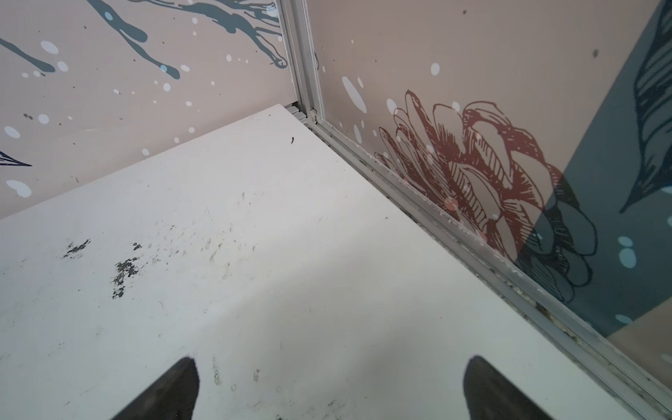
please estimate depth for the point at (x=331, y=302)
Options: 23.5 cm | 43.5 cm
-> 23.5 cm
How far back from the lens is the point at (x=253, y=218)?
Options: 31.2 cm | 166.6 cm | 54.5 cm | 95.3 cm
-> 31.2 cm
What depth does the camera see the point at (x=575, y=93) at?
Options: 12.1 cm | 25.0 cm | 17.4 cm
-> 17.4 cm
